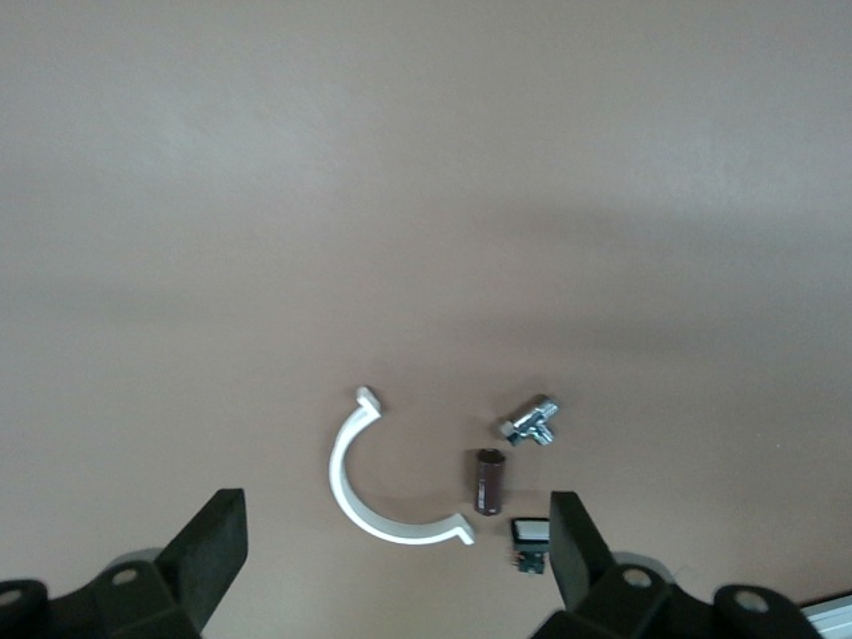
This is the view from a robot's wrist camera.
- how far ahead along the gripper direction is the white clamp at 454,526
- 35.8 centimeters
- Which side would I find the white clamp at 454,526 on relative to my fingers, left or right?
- right
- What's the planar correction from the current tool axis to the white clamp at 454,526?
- right 3.5 centimeters / down 18.0 centimeters
